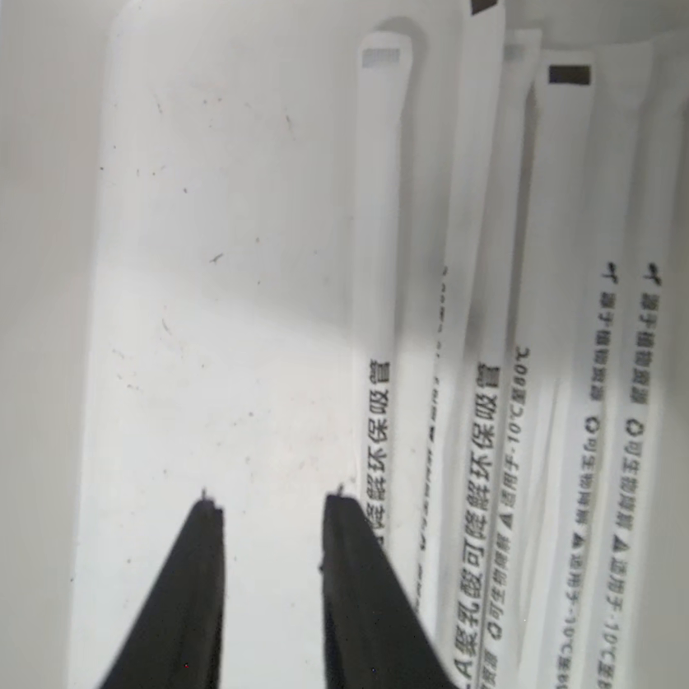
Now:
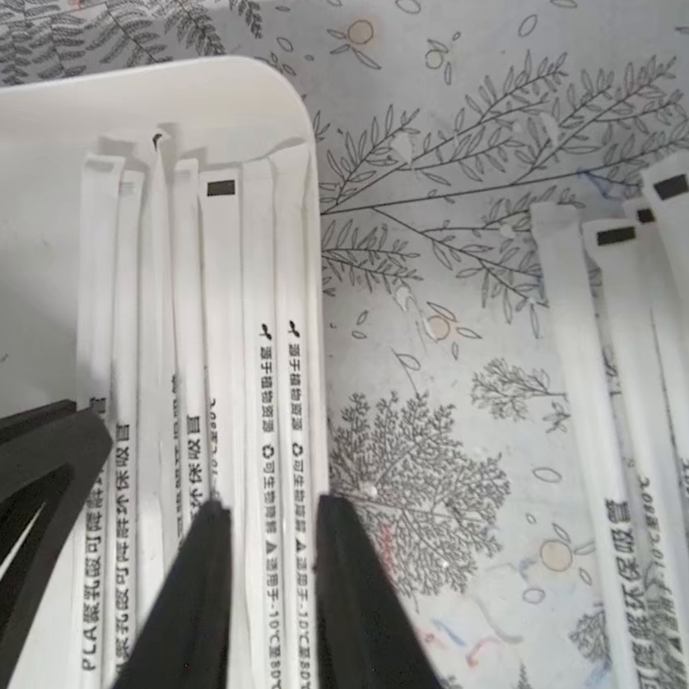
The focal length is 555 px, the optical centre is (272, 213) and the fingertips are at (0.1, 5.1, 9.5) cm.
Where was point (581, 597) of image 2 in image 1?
out of view
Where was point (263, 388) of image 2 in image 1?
[597, 344]
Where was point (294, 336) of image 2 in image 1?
[653, 283]
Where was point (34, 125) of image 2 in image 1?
out of view
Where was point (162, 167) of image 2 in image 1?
[493, 36]
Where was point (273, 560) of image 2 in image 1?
[579, 557]
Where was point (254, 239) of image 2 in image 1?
[610, 147]
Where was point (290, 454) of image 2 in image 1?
[624, 432]
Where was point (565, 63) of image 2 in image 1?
out of view
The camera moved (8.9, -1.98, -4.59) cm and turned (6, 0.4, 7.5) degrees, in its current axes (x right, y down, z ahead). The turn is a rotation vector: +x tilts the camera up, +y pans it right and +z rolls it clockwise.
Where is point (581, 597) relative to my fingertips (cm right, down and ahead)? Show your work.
Match in image 1: out of view, so can't triangulate
Depth ~ 16.7 cm
Right of the camera ~ 9.3 cm
Down from the camera ~ 10.8 cm
Offset = (right, down, depth) - fingertips = (9.3, 10.8, 16.7) - (0.1, 5.1, 9.5) = (9.2, 5.7, 7.2) cm
Is that point where the fingertips would close? no
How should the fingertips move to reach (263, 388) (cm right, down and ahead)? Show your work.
Match in image 1: (597, 344)
Lens distortion: small
Without the rotation = (597, 344) rotated by (-6, -0.4, -7.5) degrees = (619, 361)
Shift in x = 619 - 263 = 356 px
Pixels from centre = 619 - 272 = 347 px
Depth = (focal length * move right - pixels from centre * move ahead) / shift = (555 * 8.9 - 347 * (-4.59)) / 356 = (4939.5 - (-1592.73)) / 356 = 6532.23 / 356 = 18.3 cm
Right of the camera ~ -0.3 cm
Down from the camera ~ 5.4 cm
Offset = (right, down, depth) - fingertips = (-0.3, 5.4, 18.3) - (0.1, 5.1, 9.5) = (-0.4, 0.3, 8.8) cm
Is that point where the fingertips would close? no
